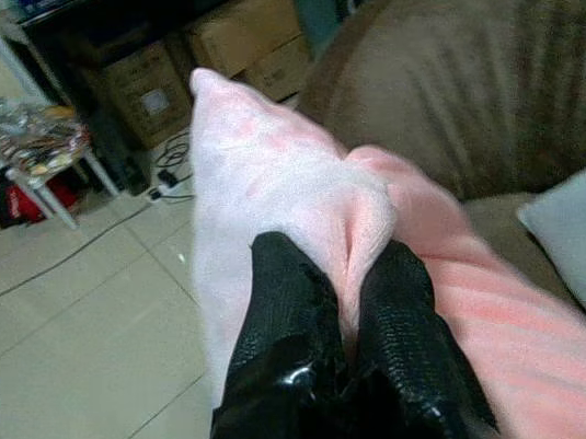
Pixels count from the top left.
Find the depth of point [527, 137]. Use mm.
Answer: Approximately 610 mm
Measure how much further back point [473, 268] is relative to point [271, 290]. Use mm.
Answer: Approximately 61 mm
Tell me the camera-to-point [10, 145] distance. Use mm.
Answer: Approximately 1498 mm
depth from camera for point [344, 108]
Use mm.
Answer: Approximately 586 mm
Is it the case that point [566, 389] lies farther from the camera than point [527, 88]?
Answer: No
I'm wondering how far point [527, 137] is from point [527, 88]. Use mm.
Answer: Approximately 69 mm
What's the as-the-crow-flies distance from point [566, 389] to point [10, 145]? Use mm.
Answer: Approximately 1754 mm
